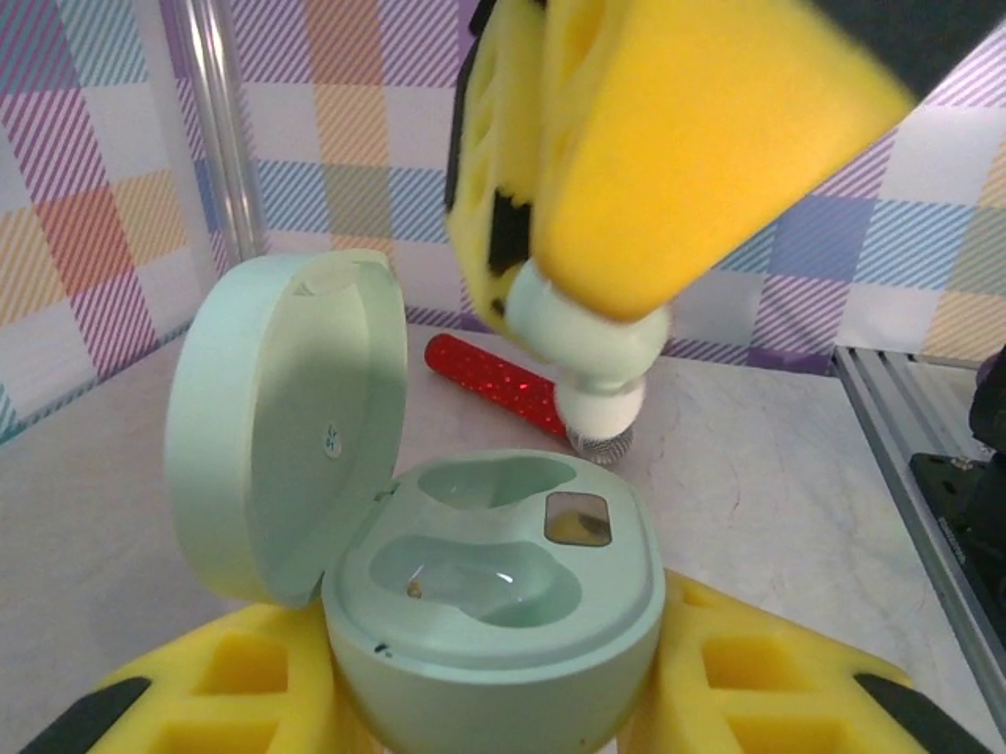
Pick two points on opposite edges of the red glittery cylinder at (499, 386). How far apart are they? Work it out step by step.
Real span ≈ 4.0 cm
Edges: (491, 402), (512, 363)
Span in pixels = √((512 - 491)² + (402 - 363)²) = 44 px
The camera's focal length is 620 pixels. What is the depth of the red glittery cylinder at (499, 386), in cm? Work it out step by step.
Distance = focal length · real span / span in pixels = 620 · 4.0 / 44 = 56.4 cm
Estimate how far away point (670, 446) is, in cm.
51.9
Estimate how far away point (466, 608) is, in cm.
6.7
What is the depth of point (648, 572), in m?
0.067
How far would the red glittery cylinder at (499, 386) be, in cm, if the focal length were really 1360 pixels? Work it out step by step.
Distance = focal length · real span / span in pixels = 1360 · 4.0 / 44 = 123.6 cm
